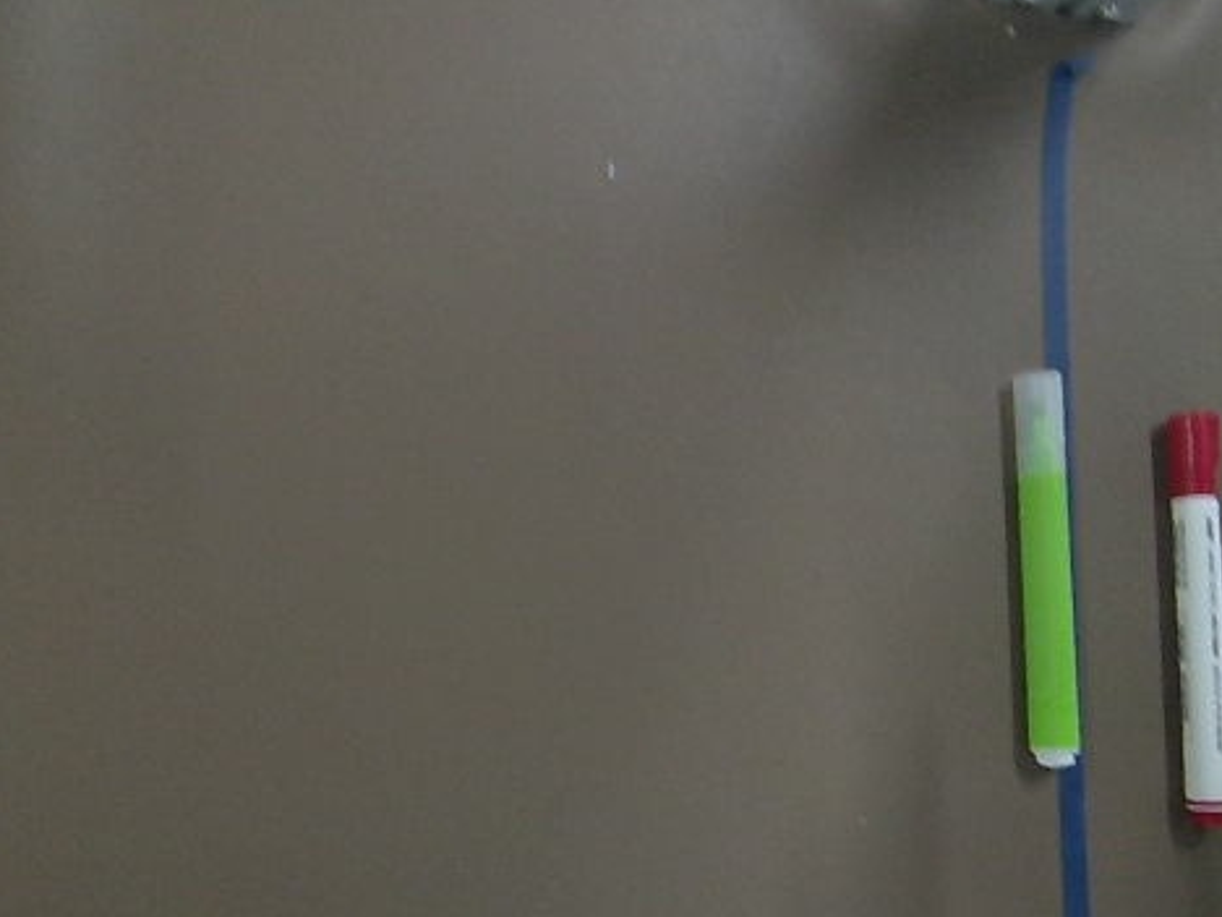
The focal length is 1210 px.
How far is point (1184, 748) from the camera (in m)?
0.416
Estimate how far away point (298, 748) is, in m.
0.338
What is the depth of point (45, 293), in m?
0.333
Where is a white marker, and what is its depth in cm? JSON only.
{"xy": [1191, 432], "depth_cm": 42.0}
